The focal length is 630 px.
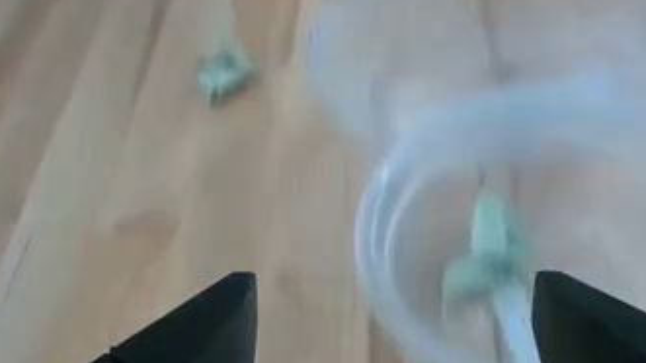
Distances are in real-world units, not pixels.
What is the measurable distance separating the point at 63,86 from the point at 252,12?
0.12 m

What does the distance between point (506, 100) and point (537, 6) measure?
10.1 centimetres

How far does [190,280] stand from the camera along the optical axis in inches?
10.37

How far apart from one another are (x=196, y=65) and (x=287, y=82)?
0.06 meters

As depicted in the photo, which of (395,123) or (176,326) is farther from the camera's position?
(395,123)

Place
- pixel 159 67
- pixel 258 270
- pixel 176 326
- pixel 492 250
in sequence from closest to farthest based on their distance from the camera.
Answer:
pixel 176 326
pixel 492 250
pixel 258 270
pixel 159 67

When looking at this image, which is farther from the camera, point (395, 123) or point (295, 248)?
point (395, 123)

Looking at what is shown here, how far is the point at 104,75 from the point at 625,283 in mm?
293

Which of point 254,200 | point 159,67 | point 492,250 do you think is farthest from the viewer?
point 159,67

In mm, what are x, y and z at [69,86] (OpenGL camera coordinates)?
(-145, 54, -372)

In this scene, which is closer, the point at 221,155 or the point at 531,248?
the point at 531,248

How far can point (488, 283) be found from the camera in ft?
0.74

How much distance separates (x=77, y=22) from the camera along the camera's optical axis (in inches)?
16.35

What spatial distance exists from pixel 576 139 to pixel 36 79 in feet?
1.02

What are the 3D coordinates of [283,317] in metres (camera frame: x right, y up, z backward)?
(-0.014, -0.051, -0.240)

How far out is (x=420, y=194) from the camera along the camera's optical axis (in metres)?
0.24

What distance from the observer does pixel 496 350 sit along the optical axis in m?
0.21

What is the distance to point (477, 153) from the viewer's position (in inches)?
9.34

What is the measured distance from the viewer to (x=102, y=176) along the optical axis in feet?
1.04

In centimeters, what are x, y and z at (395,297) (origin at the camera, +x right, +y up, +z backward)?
(2.4, -3.9, -21.0)

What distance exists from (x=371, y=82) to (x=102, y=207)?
5.54 inches

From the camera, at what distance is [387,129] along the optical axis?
0.935 feet

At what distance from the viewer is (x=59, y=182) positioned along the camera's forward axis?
12.72 inches
